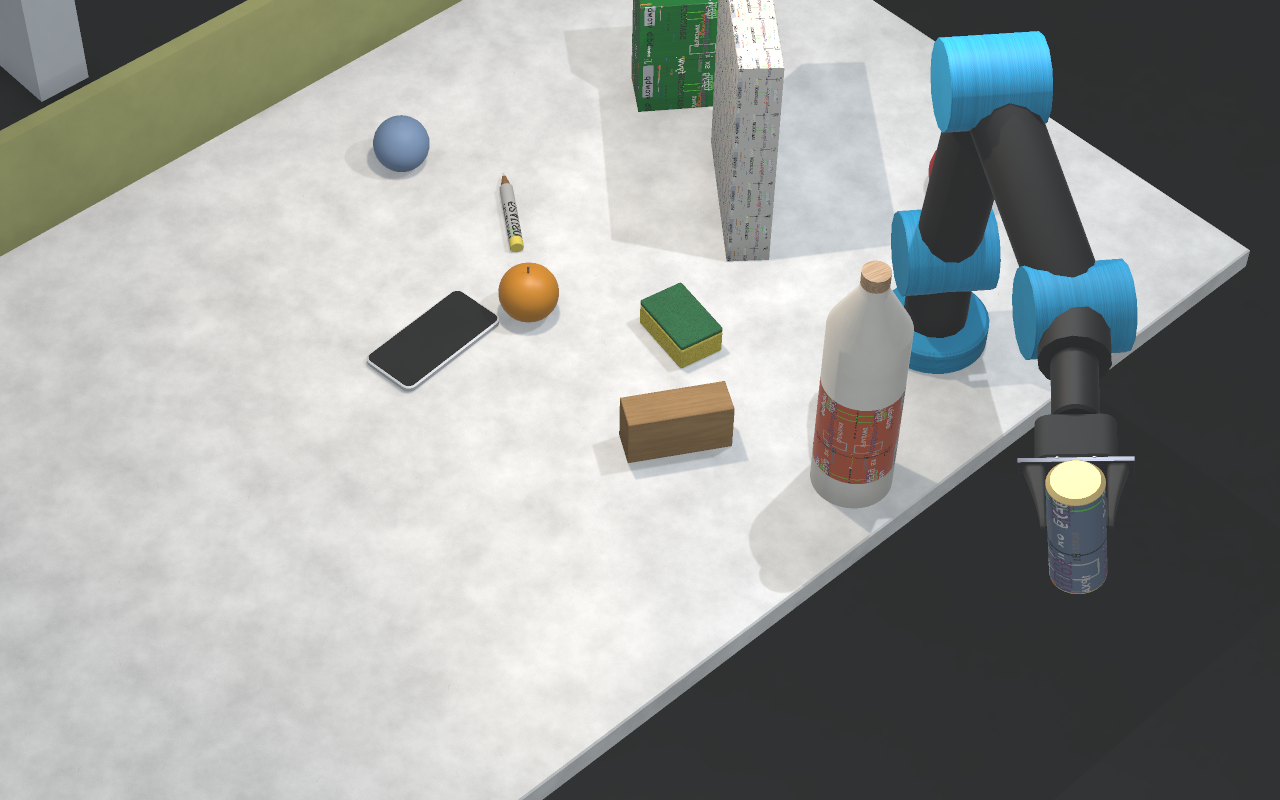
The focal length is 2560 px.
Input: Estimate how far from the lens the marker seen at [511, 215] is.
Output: 2.97 m
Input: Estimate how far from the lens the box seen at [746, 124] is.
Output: 2.79 m
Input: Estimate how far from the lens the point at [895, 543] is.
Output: 3.55 m
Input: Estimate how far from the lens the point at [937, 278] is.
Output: 2.74 m
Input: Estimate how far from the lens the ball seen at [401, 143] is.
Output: 2.99 m
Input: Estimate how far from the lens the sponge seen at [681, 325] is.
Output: 2.83 m
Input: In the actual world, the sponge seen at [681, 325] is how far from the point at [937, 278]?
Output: 0.29 m
